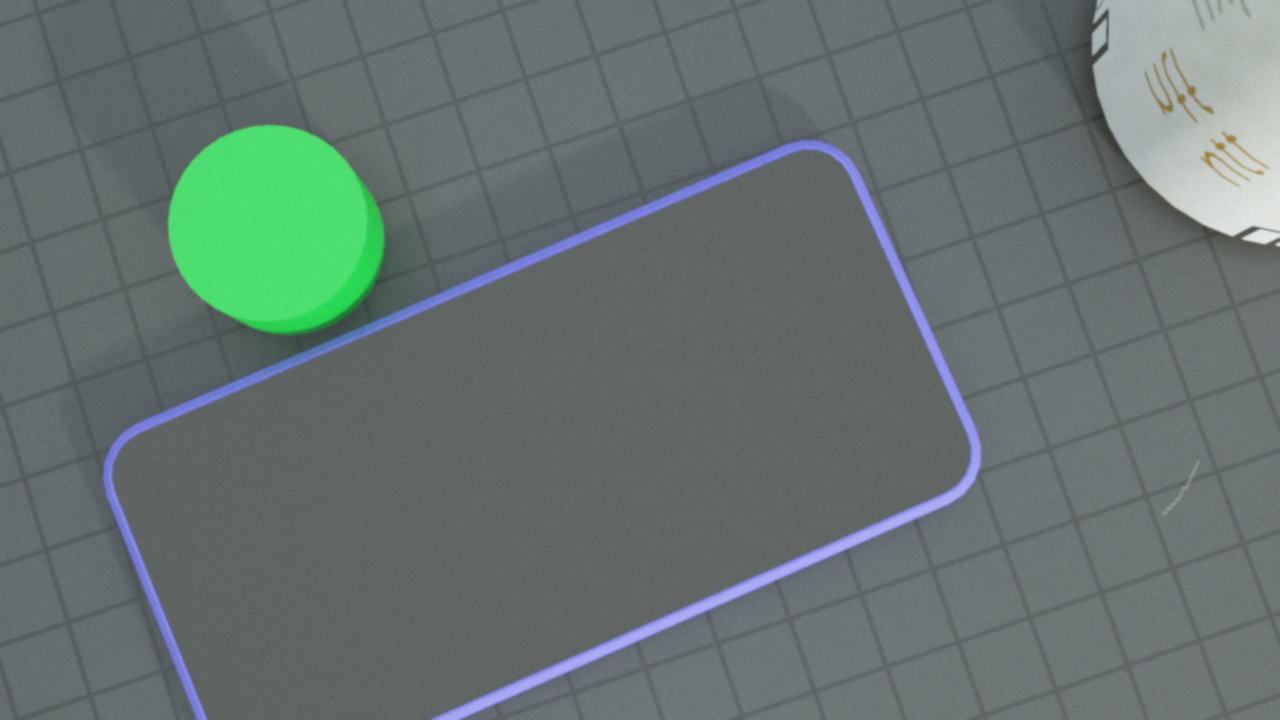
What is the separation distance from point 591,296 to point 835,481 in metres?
0.056

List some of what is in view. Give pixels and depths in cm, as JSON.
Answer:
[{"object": "cylinder", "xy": [276, 230], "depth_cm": 31.0}]

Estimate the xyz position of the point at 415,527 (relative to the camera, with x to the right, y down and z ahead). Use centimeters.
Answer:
(-4.1, 3.0, 31.8)

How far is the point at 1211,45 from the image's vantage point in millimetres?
271

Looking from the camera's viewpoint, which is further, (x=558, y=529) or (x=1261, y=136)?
(x=558, y=529)

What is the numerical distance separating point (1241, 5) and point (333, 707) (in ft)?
0.629

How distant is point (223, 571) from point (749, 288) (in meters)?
0.108

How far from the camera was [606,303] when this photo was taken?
0.322 meters

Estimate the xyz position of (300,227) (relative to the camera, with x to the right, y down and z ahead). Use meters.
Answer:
(-0.060, -0.023, 0.310)

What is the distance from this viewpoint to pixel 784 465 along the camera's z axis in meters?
0.319

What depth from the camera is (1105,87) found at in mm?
324

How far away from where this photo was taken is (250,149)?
312 millimetres

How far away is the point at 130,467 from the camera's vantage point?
1.046 feet

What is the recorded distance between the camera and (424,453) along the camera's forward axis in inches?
12.56

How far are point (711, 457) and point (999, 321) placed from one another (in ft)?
0.200

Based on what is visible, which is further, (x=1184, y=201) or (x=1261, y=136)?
(x=1184, y=201)

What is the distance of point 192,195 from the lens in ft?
1.020
